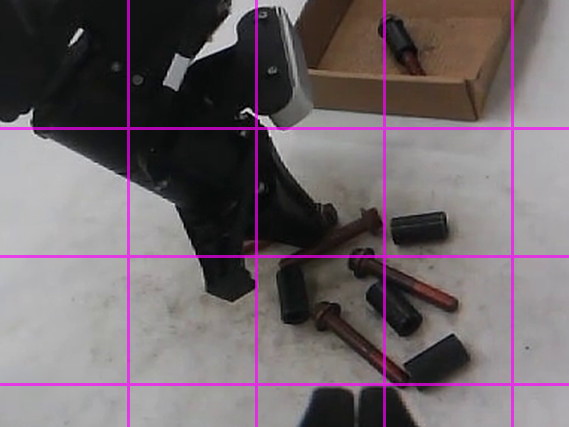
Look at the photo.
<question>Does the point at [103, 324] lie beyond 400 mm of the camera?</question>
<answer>yes</answer>
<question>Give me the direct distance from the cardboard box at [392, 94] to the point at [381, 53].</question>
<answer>75 mm</answer>
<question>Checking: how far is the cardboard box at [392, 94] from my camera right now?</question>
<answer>511 mm</answer>
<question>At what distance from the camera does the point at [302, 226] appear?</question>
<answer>465 mm</answer>
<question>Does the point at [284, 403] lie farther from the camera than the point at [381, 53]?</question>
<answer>no</answer>
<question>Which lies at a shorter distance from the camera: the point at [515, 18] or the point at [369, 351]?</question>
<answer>the point at [369, 351]</answer>
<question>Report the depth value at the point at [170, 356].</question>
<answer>481 mm</answer>
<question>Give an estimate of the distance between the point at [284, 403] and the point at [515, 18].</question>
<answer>324 mm</answer>
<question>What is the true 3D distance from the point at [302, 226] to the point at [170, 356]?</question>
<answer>120 mm</answer>
